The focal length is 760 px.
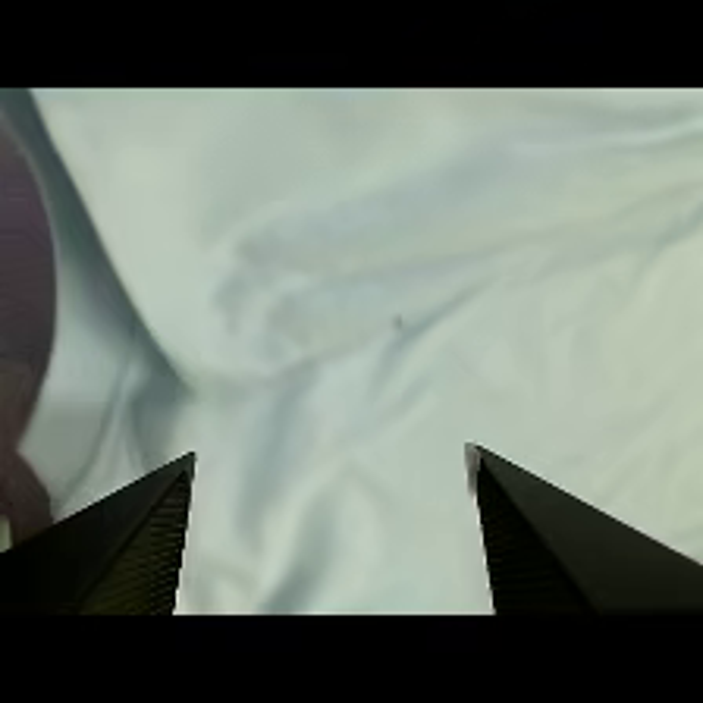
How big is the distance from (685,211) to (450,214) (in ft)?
0.349

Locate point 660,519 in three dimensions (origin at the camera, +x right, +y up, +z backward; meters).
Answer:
(0.165, -0.077, -0.373)

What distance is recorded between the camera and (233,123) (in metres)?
0.227

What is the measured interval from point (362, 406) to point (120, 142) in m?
0.126

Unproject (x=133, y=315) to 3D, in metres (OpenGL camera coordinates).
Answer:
(-0.061, 0.015, -0.235)

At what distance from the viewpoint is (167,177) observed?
22.6cm

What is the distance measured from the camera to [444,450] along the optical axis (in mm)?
305

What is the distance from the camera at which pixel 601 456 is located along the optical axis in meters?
0.340

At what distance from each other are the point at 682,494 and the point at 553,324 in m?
0.136

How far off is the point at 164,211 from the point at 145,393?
60 mm

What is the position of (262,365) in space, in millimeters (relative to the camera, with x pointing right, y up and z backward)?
(-23, -1, -260)

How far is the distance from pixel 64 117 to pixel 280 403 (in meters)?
0.117

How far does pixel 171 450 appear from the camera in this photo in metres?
0.258

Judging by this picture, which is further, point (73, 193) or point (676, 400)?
point (676, 400)

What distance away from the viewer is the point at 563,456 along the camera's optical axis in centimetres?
33.1

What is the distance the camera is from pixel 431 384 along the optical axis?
0.291 meters

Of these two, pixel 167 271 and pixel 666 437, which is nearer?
pixel 167 271

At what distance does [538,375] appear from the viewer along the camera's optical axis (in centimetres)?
30.8

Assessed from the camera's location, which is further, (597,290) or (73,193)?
(597,290)

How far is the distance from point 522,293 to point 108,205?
156 millimetres

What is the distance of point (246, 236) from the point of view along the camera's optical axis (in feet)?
0.794
